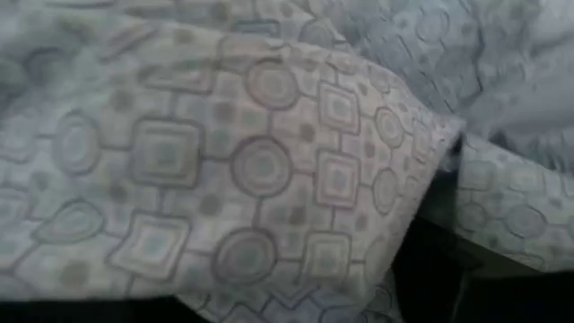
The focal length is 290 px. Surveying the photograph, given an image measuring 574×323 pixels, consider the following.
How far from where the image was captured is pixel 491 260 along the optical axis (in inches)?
2.53

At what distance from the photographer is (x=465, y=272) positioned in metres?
0.060

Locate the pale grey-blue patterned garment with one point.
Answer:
(268, 161)
